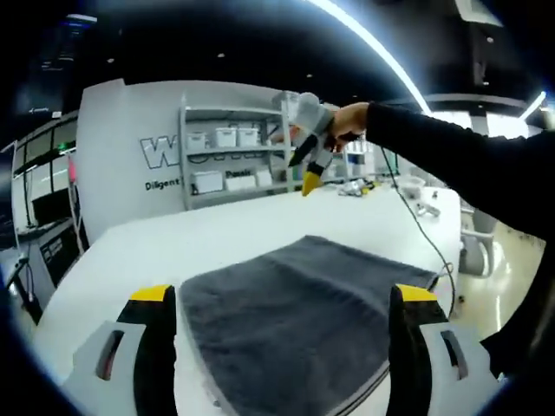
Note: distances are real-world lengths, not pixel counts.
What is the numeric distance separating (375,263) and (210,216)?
2.523 ft

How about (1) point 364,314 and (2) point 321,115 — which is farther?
(2) point 321,115

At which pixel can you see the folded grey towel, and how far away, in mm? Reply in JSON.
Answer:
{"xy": [299, 325], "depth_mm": 189}

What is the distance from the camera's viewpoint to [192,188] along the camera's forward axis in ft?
7.462

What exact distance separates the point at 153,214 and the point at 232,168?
4.769 feet

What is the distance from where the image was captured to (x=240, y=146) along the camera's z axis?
2208mm

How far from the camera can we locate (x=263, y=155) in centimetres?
315.2

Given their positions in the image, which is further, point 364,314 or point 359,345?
point 364,314

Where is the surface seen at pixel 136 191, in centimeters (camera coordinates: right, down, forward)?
(-202.1, -23.0, 199.0)

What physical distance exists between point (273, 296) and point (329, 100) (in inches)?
185.05

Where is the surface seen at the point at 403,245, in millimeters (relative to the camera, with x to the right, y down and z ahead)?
(315, 98, 387)

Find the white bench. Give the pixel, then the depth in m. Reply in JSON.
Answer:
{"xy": [208, 230], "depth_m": 0.643}

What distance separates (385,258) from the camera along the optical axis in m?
0.315

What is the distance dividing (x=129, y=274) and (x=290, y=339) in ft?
1.329

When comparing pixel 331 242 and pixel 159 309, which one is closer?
pixel 159 309

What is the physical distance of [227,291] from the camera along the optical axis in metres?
0.257

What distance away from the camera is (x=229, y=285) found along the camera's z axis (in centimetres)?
27.3

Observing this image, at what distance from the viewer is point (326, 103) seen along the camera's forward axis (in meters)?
3.996

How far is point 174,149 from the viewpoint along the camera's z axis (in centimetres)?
225.8
